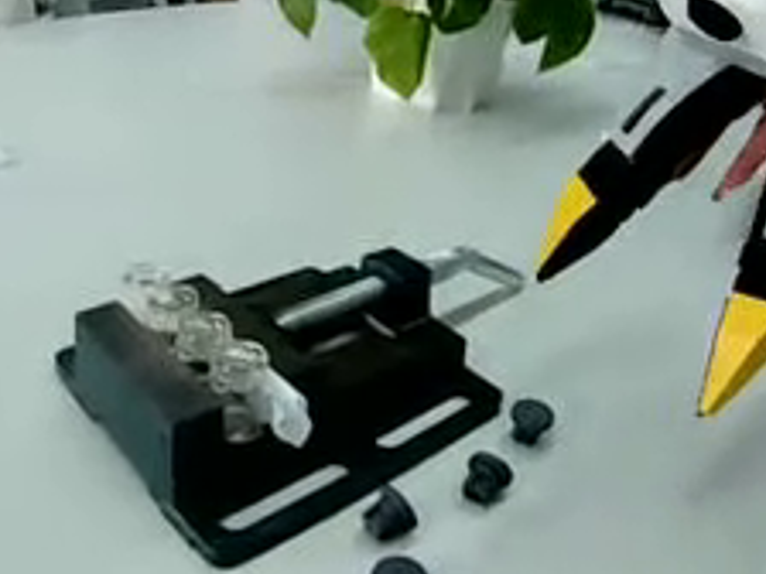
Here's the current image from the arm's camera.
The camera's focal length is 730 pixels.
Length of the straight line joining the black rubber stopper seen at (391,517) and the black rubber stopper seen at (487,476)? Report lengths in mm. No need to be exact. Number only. 45
